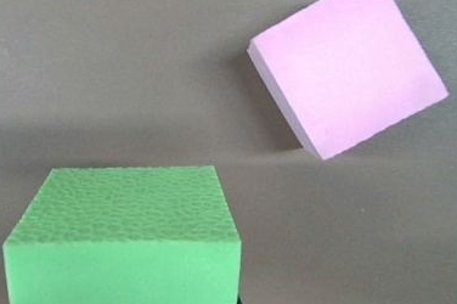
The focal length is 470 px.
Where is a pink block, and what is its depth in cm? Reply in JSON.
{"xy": [344, 67], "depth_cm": 19.5}
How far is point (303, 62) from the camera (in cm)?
19.8
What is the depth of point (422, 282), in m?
0.259
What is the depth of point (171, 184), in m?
0.147
